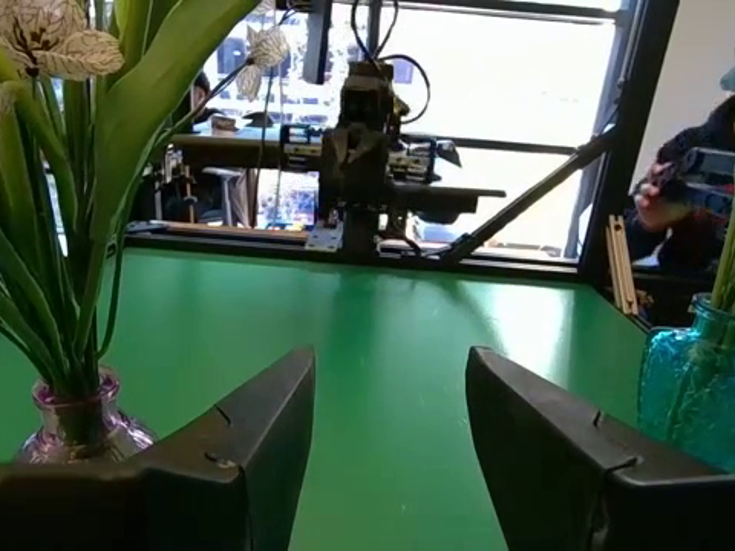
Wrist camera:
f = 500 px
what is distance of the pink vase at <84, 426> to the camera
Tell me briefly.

17.5 cm from the camera.

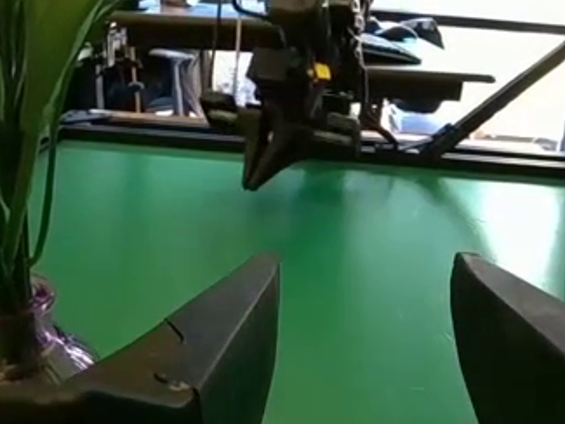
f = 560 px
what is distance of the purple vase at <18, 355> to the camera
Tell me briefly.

18.9 cm from the camera.

